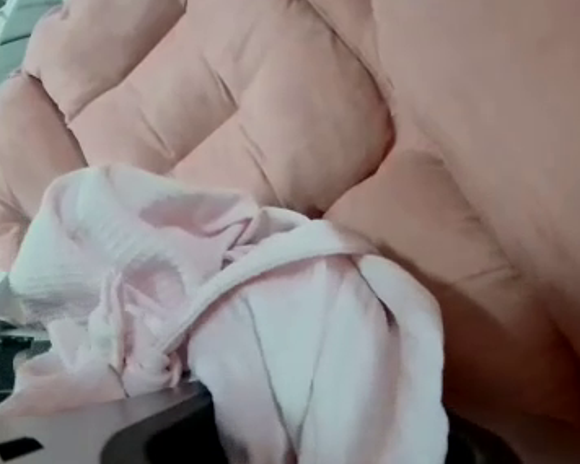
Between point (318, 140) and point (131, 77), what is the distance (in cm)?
25.5

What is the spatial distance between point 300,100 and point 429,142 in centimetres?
10.4

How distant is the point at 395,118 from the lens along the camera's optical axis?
0.174 metres

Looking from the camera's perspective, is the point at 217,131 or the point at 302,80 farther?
the point at 217,131

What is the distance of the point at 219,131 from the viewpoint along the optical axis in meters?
0.254

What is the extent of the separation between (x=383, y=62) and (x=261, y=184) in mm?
143

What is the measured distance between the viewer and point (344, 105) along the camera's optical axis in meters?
0.180

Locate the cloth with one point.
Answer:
(313,409)

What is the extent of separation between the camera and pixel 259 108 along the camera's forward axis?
0.684ft

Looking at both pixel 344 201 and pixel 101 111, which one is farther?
pixel 101 111

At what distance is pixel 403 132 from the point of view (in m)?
0.171

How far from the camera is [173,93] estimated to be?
0.793ft

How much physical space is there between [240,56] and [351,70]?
102mm

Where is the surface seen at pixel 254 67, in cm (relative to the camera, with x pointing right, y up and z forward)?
(-3.2, 14.5, 20.0)

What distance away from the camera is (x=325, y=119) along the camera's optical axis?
0.187 meters

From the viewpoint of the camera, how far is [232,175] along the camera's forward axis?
9.53 inches

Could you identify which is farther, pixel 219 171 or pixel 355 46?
pixel 219 171

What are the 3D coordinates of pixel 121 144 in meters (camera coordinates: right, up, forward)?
(-0.204, 0.110, 0.266)
